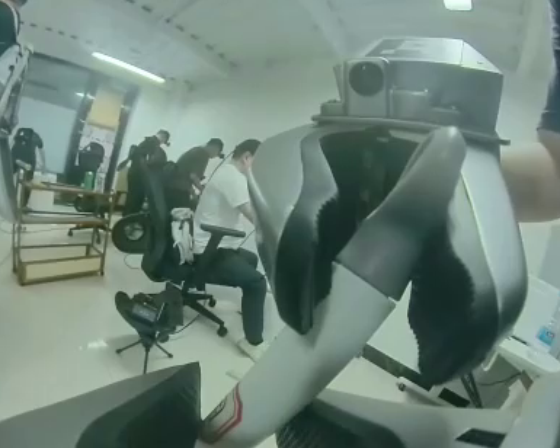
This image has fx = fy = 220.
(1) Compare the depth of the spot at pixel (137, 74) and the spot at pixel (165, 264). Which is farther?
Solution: spot at pixel (137, 74)
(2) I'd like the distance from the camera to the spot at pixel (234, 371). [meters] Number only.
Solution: 1.00
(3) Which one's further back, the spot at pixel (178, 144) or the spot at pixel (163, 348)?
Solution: spot at pixel (178, 144)
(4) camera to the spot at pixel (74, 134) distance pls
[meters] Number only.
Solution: 2.75
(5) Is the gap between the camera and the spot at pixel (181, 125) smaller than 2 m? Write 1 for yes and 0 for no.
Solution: 0
